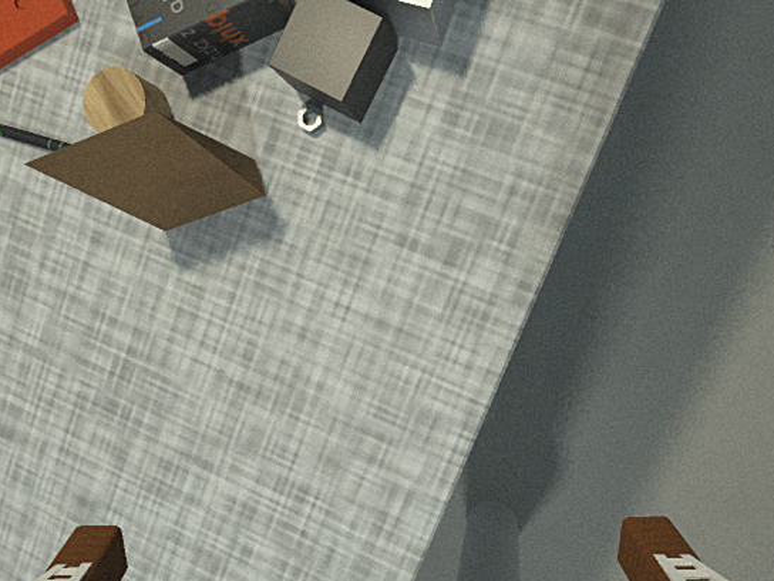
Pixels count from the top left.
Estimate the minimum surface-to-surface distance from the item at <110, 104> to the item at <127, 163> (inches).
roughly 1 in
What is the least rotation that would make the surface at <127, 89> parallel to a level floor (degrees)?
roughly 0°
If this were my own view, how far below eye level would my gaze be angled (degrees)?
roughly 79°
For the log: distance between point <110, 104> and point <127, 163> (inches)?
roughly 3 in
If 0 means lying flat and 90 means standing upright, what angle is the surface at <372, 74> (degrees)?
roughly 90°
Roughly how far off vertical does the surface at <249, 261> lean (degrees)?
roughly 90°
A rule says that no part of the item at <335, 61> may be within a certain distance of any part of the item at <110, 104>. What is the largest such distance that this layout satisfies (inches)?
roughly 3 in
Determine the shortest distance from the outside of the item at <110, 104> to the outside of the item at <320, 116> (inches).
roughly 3 in
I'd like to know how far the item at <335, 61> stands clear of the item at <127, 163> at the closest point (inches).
roughly 2 in
